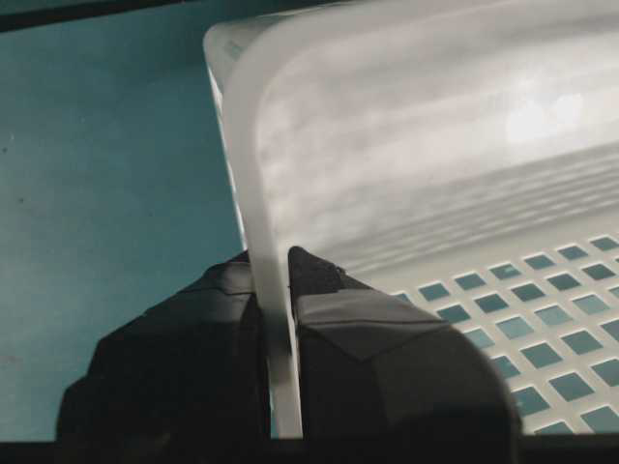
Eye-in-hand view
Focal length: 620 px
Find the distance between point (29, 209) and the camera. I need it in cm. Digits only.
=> 23.1
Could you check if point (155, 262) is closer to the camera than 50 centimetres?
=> Yes
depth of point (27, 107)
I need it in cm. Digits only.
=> 21.7
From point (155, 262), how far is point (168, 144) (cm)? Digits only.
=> 5.1
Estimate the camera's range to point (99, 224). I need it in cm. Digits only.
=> 24.2
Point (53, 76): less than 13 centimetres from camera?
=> No
